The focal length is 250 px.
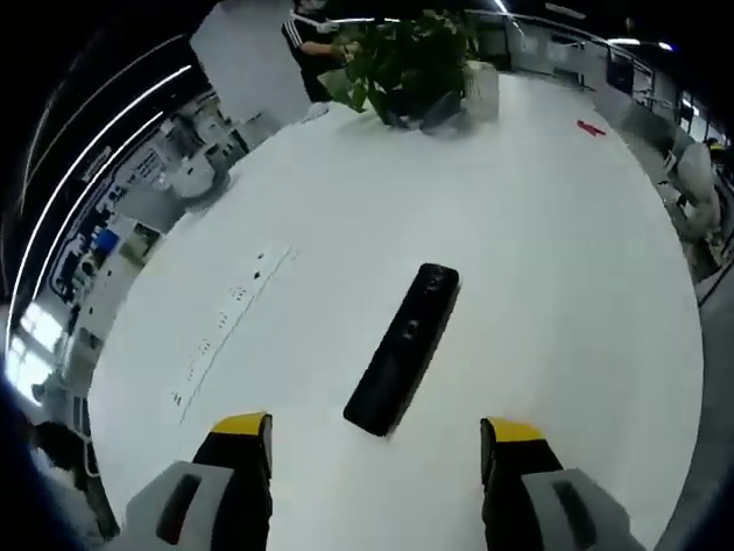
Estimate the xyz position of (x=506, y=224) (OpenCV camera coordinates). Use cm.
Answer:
(15.7, -6.1, 24.5)

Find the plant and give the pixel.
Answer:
[407,61]

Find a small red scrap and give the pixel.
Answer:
[591,128]

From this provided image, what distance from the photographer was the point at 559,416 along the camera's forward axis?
124 mm

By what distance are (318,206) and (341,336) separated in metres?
0.212

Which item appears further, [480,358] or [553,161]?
[553,161]

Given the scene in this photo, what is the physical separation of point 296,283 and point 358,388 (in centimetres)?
14.6

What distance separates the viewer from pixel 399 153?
39.3 cm

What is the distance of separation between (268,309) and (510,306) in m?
0.254

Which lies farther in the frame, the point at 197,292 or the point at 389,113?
the point at 389,113

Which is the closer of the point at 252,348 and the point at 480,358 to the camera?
the point at 480,358

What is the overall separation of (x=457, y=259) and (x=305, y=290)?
16.4 centimetres

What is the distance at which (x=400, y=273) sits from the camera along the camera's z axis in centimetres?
24.5

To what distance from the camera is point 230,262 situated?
0.345 meters

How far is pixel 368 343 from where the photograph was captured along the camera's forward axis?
0.212 m

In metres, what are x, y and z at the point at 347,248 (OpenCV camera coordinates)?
(-0.022, -0.031, 0.285)

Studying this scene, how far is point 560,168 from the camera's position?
28.0cm

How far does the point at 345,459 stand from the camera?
156 millimetres

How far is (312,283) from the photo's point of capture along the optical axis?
0.269 metres
